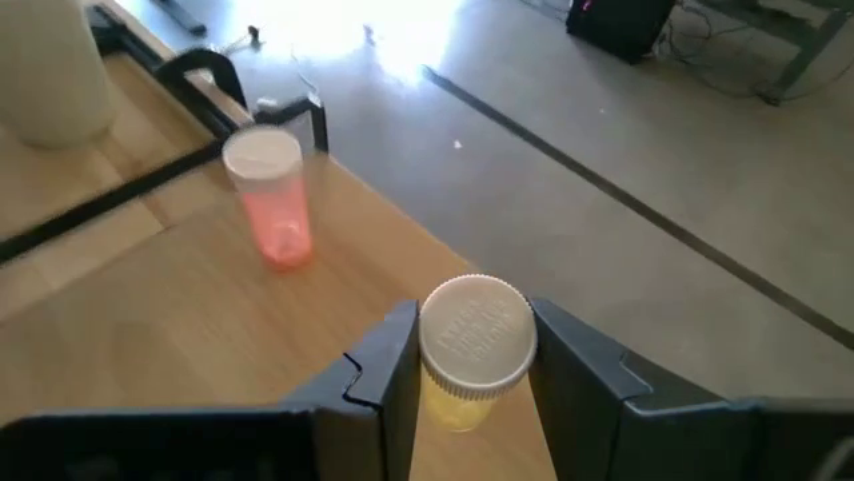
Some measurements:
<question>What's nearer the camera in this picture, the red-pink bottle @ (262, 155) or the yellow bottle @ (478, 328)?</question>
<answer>the yellow bottle</answer>
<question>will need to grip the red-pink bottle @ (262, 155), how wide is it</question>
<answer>0.023 m</answer>
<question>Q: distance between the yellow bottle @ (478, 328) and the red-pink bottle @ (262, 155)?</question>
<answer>0.106 m</answer>
